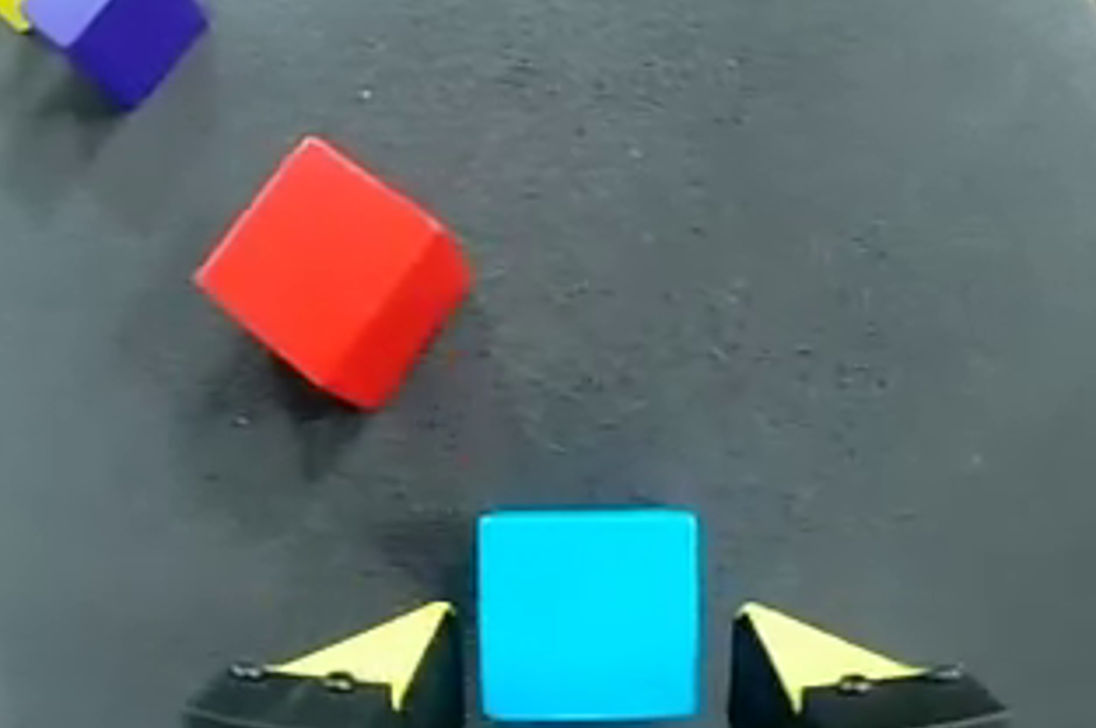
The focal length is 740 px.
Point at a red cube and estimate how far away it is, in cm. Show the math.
Pixel: (334, 271)
Edges: (278, 357), (400, 194)
Size in pixels = √((400 - 278)² + (357 - 194)²) = 204 px
True size ≈ 3.1 cm
Depth = focal length · true size / size in pixels = 740 · 3.1 / 204 = 11.2 cm
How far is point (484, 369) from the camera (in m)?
0.134
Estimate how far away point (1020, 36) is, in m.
0.154
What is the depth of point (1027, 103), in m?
0.150
